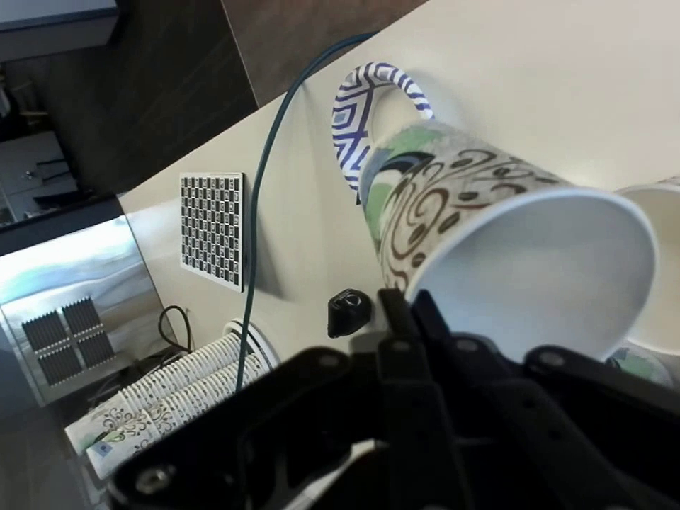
The photo places pixel (149, 200) at a depth of 1.43 meters.
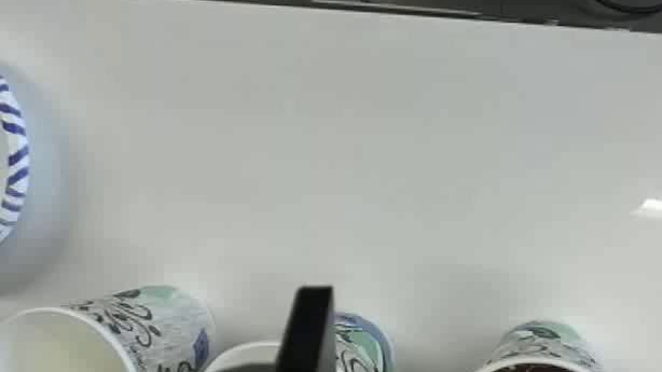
The photo places the white counter located at (398, 138) at a depth of 0.44 meters.
